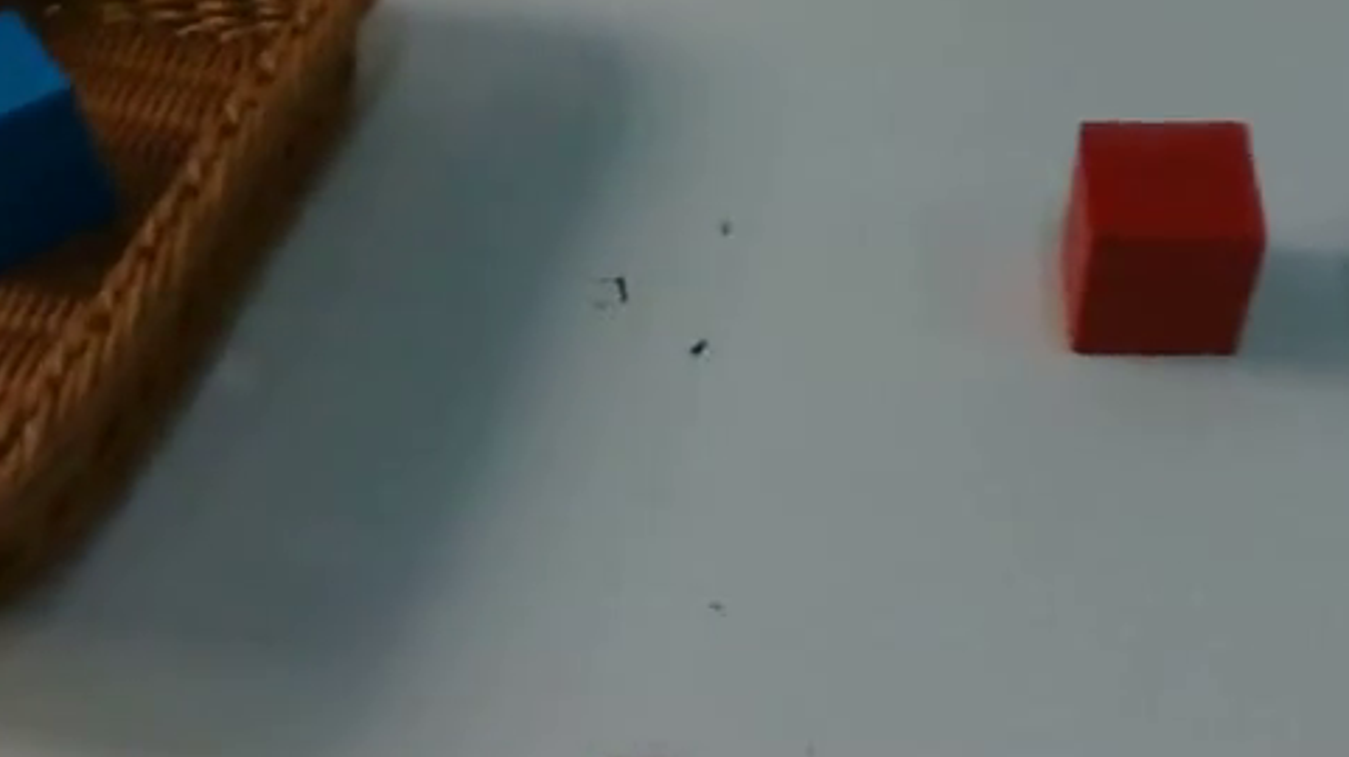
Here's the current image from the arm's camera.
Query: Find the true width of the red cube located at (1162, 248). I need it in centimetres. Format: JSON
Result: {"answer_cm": 5.7}
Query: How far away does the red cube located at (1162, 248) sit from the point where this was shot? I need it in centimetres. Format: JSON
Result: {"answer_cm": 48.0}
